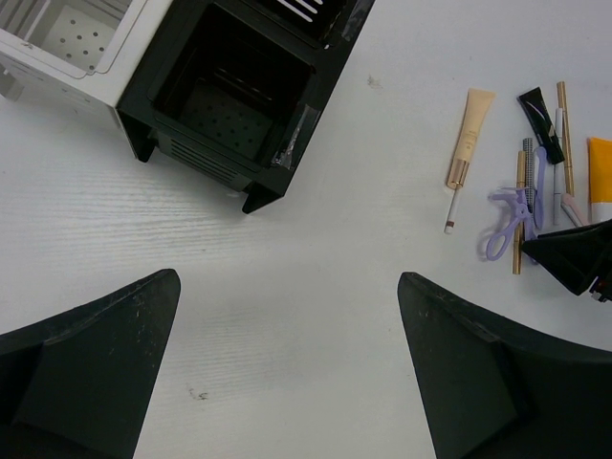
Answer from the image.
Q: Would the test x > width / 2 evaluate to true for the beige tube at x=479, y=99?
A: yes
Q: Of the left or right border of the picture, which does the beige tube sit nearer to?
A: right
